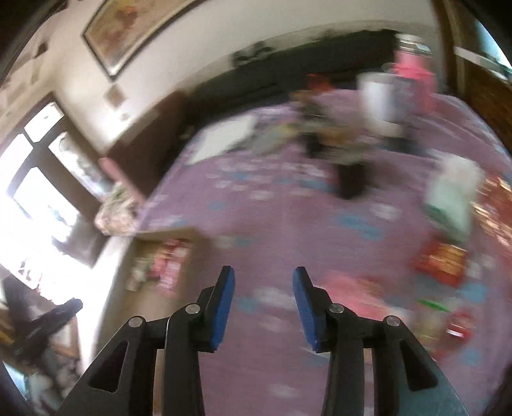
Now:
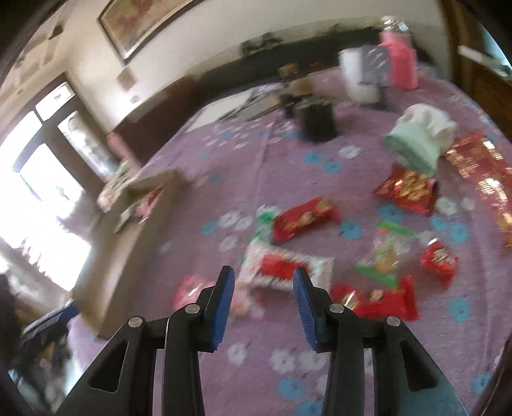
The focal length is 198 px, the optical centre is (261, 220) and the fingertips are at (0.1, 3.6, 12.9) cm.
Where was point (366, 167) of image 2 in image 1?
[404, 234]
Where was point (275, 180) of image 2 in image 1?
[313, 250]
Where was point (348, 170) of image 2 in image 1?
[388, 238]
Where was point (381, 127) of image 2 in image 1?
[414, 179]
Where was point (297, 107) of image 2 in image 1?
[332, 160]
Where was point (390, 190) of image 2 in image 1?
[427, 261]
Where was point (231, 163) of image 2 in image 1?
[255, 220]
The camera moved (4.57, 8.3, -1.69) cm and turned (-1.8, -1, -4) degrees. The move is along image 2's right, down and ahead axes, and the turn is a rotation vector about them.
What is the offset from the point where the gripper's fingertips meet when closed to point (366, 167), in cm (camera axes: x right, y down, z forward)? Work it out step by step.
Match in image 1: (404, 234)
Lens distortion: too large to triangulate
Estimated depth: about 20.1 cm
Right of the camera: about 12.2 cm
Down from the camera: about -6.1 cm
Offset = (right, down, depth) - fingertips = (12.2, -6.1, 20.1) - (0.1, 3.6, 12.9) = (12.1, -9.7, 7.2) cm
Would closing now pinch that exact spot? no
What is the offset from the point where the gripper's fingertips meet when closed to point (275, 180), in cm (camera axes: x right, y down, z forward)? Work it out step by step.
Match in image 1: (313, 250)
Lens distortion: small
With the camera's turn undone = (313, 250) rotated by (1.8, 1, 4) degrees = (314, 247)
Parallax in y = 247 - 180 = 67 px
Pixels from centre = 247 - 220 = 27 px
Depth = (focal length * move down - pixels from centre * move ahead) / parallax = (198 * 8.3 - 27 * (-1.69)) / 67 = (1643.4 - (-45.63)) / 67 = 1689.03 / 67 = 25.2 cm
Right of the camera = (x - centre x) * depth / focal length = (275 - 261) * 25.2 / 198 = 1.8 cm
Down from the camera = (y - centre y) * depth / focal length = (180 - 220) * 25.2 / 198 = -5.1 cm
Offset = (right, down, depth) - fingertips = (1.8, -5.1, 25.2) - (0.1, 3.6, 12.9) = (1.7, -8.7, 12.3) cm
Would closing now pinch that exact spot? no
